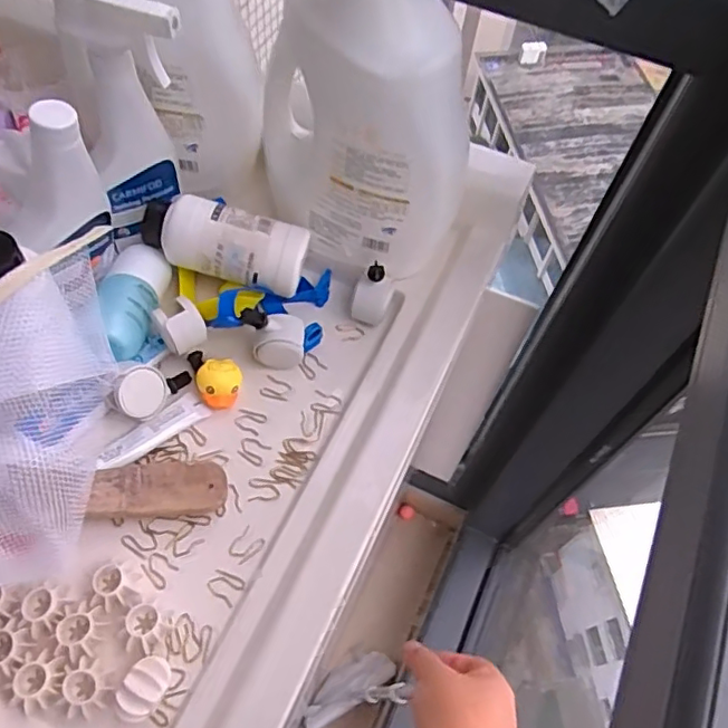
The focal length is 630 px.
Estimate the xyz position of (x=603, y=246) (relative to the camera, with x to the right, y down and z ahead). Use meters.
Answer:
(0.235, -0.115, 0.627)

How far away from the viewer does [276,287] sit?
538mm

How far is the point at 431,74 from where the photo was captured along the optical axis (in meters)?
0.419

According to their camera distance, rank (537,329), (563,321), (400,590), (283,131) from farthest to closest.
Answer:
(400,590), (537,329), (563,321), (283,131)

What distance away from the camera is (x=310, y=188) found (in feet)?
1.735

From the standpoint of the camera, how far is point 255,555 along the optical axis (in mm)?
449

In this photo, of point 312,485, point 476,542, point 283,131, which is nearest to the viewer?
point 312,485

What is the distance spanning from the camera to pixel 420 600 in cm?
131.9

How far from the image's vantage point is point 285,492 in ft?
1.564

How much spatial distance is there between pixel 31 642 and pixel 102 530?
79mm

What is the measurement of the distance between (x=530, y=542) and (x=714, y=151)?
85.5cm

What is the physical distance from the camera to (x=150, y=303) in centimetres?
50.9

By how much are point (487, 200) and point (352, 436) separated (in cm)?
25.4

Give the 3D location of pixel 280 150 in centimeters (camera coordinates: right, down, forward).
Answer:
(-7.4, -19.0, 56.2)

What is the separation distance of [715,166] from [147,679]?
1.721ft

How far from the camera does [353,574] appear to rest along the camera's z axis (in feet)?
1.450

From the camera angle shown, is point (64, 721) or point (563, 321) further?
point (563, 321)

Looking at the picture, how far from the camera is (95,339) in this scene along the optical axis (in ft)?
1.509

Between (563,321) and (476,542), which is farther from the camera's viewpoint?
(476,542)

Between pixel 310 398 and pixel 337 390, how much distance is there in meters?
0.023

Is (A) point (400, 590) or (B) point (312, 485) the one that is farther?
(A) point (400, 590)

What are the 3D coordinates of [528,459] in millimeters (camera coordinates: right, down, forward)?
(239, 139, 926)

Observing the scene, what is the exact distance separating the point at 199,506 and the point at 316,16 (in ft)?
1.110
